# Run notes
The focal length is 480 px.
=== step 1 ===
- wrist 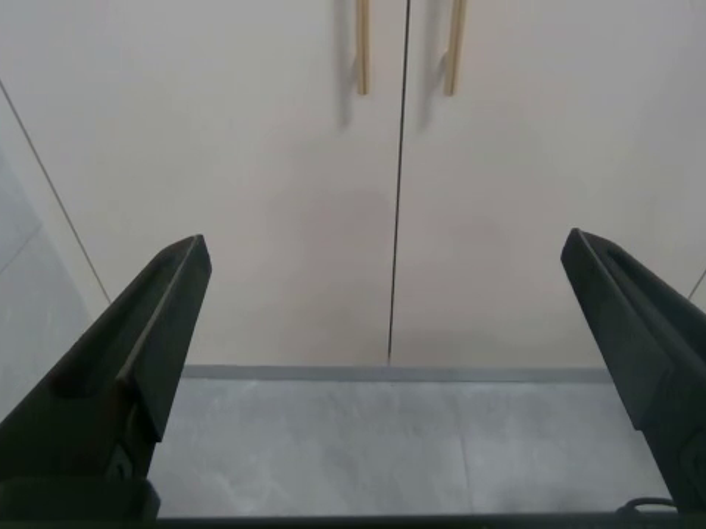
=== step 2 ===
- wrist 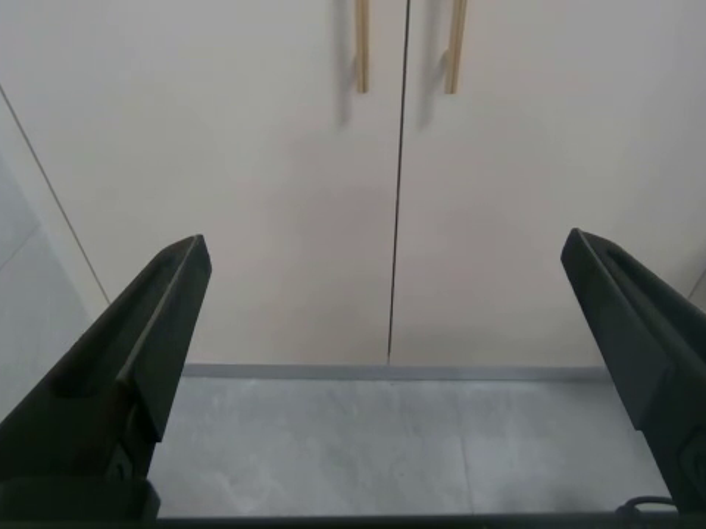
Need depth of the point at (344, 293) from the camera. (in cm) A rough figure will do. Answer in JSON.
{"result_cm": 64}
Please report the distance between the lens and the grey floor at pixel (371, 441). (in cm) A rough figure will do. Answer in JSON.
{"result_cm": 77}
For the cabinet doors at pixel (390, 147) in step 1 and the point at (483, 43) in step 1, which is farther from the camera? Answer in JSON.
{"result": "cabinet doors at pixel (390, 147) in step 1"}
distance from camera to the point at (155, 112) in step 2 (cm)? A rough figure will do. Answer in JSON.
{"result_cm": 47}
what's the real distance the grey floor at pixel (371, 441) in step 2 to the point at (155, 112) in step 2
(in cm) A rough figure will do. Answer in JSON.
{"result_cm": 58}
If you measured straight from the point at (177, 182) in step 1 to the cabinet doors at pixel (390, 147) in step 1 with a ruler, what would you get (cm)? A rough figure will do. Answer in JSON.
{"result_cm": 24}
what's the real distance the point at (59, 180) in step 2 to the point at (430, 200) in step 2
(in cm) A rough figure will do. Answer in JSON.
{"result_cm": 42}
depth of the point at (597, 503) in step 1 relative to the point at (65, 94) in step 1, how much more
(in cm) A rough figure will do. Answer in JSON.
{"result_cm": 23}
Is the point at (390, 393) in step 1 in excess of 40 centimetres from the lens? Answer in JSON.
{"result": true}
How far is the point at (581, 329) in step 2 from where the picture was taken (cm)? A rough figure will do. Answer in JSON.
{"result_cm": 68}
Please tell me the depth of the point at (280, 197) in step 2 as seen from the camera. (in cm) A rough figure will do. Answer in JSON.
{"result_cm": 54}
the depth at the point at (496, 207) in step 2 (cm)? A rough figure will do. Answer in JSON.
{"result_cm": 54}
